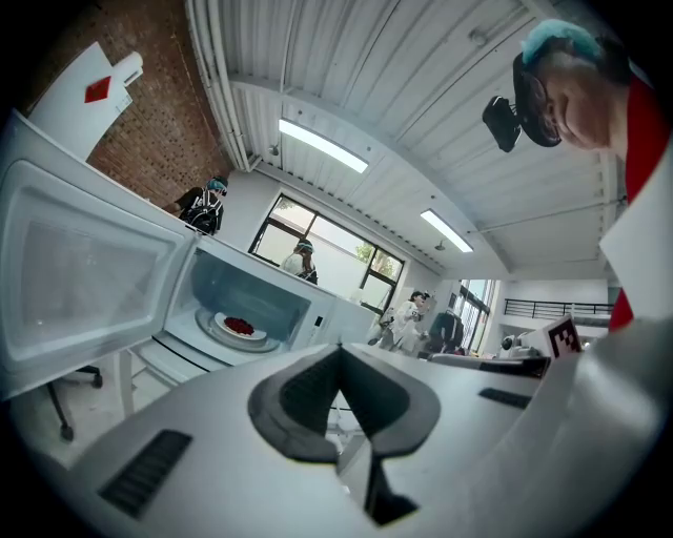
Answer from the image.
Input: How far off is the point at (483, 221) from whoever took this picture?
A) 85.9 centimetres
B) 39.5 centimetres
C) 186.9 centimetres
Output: C) 186.9 centimetres
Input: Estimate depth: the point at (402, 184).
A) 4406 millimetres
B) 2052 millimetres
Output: B) 2052 millimetres
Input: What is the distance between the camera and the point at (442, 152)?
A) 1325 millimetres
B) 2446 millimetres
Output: A) 1325 millimetres
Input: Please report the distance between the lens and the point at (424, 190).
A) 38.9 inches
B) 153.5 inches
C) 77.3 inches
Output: C) 77.3 inches
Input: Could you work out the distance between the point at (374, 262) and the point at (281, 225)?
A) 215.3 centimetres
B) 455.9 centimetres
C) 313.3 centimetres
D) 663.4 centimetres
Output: A) 215.3 centimetres
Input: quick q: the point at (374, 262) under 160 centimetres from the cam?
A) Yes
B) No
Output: B) No
